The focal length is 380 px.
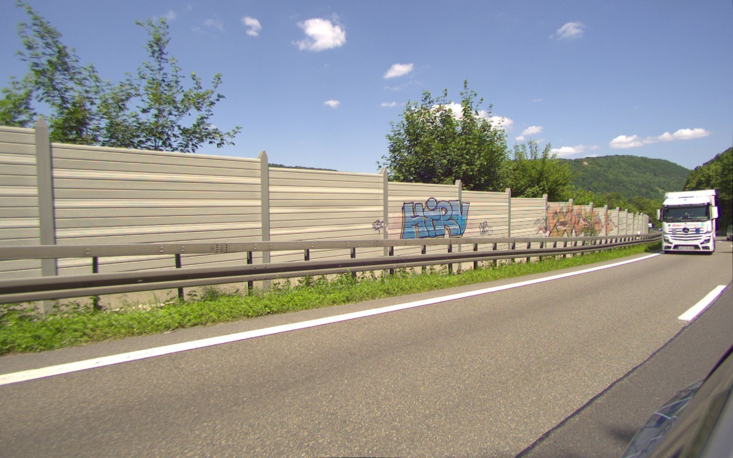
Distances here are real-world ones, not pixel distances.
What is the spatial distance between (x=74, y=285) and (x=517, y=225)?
1652 cm

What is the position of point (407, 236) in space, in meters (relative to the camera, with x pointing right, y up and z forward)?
(1.48, -0.38, 12.34)

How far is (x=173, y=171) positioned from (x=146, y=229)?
4.05 ft

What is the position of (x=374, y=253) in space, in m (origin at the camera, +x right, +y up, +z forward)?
(0.38, -0.85, 11.37)

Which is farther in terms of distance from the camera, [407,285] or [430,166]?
[430,166]

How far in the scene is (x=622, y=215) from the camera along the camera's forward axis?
30912mm

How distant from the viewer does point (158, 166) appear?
7530mm

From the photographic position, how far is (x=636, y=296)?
27.3 ft

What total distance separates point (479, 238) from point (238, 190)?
7.84 m

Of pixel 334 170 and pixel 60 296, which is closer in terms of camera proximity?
pixel 60 296

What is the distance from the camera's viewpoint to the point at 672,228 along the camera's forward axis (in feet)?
79.4

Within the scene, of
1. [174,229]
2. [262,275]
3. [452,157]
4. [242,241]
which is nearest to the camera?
[262,275]

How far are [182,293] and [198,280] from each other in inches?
64.6

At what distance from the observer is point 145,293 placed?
740 centimetres

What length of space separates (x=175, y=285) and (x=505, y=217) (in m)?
14.1

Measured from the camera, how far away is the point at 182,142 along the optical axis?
1035 cm

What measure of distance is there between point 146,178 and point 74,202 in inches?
48.4

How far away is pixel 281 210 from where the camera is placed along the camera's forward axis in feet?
30.6

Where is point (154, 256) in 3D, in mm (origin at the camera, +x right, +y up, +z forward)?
(-4123, -606, 7546)

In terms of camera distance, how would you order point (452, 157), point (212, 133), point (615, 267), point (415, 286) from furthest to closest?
point (452, 157) > point (615, 267) > point (212, 133) > point (415, 286)

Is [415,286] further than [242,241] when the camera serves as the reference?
Yes

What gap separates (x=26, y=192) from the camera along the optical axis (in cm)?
628

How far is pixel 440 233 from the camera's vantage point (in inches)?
532
